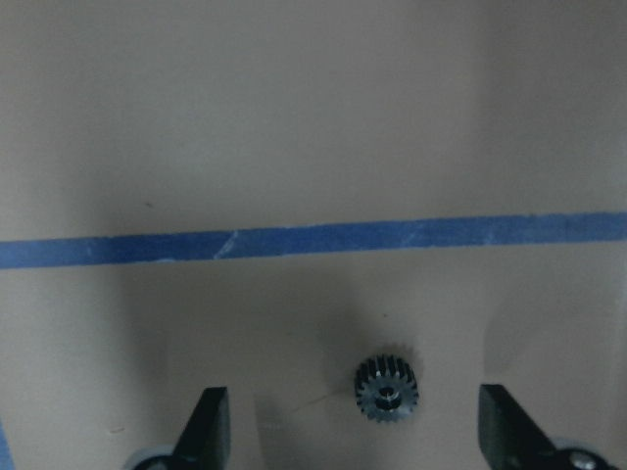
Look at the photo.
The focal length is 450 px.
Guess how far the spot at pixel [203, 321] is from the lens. The camera is 163 mm from the spot at pixel [203, 321].
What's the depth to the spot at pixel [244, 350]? That's 165 mm.
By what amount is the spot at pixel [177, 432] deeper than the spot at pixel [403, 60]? 42 mm.
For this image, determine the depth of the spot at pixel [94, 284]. Roughly 160 mm.
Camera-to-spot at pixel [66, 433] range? It's roughly 179 mm from the lens.
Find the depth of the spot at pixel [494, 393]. It's 139 mm away.
